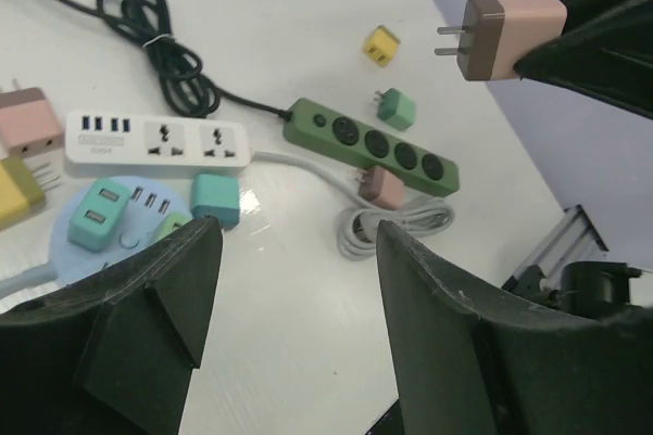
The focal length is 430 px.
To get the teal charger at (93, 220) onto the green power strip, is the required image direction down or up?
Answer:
up
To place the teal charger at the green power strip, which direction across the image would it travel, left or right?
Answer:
right
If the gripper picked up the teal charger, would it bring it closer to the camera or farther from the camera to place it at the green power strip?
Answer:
farther
